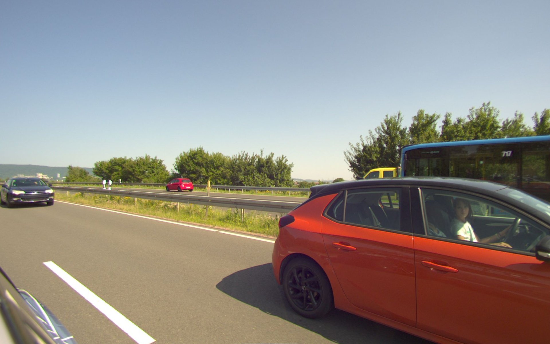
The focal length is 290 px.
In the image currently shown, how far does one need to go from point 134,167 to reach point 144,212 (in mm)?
46189

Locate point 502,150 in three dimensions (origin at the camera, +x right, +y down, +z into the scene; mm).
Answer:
(7836, -672, 9674)

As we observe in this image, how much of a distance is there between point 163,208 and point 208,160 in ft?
92.0

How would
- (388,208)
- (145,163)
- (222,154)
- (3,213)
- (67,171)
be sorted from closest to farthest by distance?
(388,208)
(3,213)
(222,154)
(145,163)
(67,171)

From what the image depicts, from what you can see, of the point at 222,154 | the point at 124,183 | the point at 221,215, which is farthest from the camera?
the point at 124,183

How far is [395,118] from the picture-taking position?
81.4 ft

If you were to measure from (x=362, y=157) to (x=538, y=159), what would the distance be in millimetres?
15585

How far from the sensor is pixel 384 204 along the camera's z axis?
12.3 ft

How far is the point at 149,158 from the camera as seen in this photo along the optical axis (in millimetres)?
54373

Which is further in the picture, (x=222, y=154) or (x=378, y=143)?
(x=222, y=154)

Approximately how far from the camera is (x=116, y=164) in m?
58.3

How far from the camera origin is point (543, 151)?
9.17 meters

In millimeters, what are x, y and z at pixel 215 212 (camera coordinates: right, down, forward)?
(-2309, 1681, 11952)

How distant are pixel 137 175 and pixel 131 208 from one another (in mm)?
42353

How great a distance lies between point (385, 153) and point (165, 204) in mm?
18518

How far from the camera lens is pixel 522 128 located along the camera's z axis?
20.6m

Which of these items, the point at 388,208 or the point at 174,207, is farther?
the point at 174,207

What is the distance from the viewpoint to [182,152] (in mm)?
45241

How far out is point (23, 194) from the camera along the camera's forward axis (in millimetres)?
15503

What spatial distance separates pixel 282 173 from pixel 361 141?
1095 cm

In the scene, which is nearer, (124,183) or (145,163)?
(145,163)

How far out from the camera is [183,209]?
1178 cm

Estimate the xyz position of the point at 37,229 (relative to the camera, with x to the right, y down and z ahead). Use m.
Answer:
(-6.88, 1.68, 8.41)
